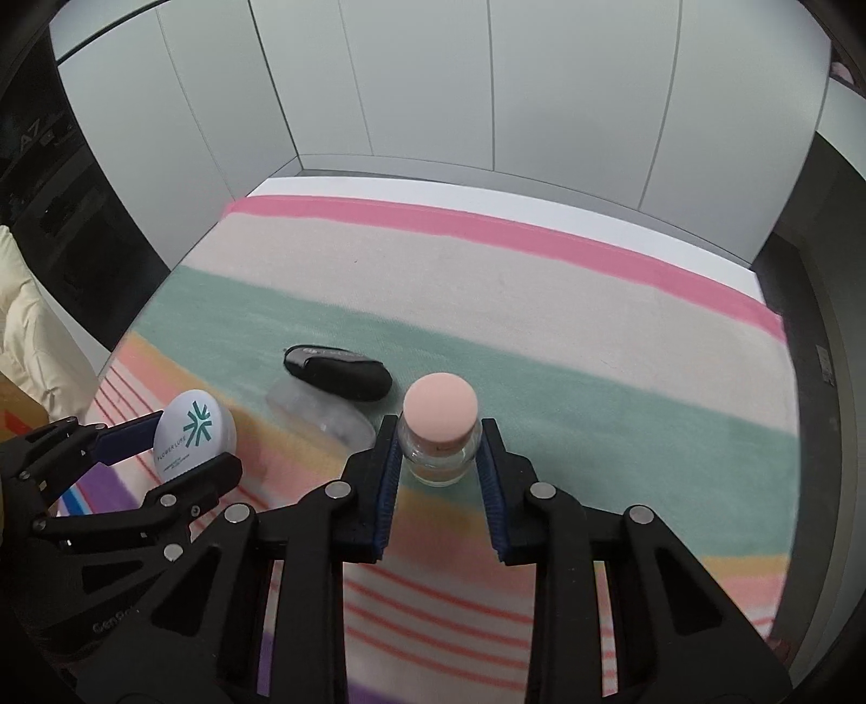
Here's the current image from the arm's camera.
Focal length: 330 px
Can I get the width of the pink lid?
Roughly 1.9 centimeters
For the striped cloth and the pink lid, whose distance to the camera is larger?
The striped cloth
